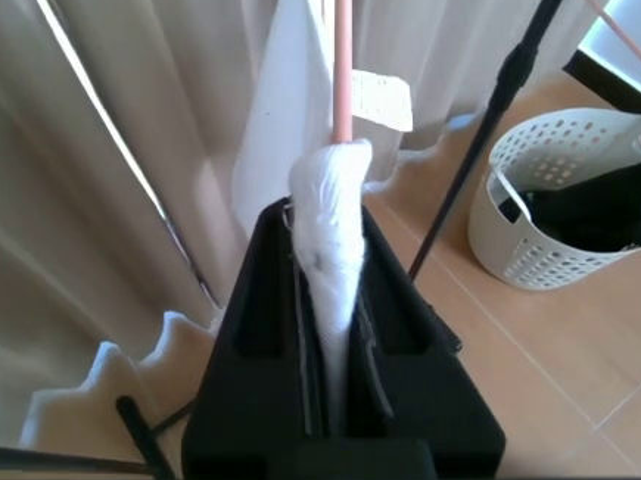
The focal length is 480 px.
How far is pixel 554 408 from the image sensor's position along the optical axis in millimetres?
1213

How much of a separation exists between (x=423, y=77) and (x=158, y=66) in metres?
0.75

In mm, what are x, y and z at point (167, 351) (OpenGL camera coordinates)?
(-410, -298, -1252)

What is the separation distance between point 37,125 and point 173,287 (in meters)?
0.57

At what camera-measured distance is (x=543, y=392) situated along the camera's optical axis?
4.037 feet

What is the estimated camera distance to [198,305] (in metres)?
1.20

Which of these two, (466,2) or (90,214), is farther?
(466,2)

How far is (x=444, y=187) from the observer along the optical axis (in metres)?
1.49

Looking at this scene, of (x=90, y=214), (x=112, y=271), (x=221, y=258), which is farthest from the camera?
(x=221, y=258)

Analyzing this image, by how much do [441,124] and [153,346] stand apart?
1.01 m

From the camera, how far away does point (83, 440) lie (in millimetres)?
1145

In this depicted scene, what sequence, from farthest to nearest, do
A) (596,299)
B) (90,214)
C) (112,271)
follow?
(596,299), (112,271), (90,214)

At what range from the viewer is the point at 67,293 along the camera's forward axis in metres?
0.84

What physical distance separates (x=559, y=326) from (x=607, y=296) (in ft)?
0.55

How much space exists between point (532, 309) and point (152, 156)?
3.533 feet

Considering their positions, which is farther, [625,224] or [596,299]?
[596,299]

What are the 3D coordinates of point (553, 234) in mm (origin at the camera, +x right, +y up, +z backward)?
(600, 14, -1293)

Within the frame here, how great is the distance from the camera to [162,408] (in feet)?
3.89

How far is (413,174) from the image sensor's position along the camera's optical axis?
1.52m

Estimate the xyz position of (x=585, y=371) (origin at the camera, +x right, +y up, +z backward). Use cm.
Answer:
(66.0, -33.0, -125.6)

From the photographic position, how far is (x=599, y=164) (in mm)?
1297

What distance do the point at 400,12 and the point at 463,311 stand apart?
78.0 cm

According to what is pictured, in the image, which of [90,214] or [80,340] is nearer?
[90,214]
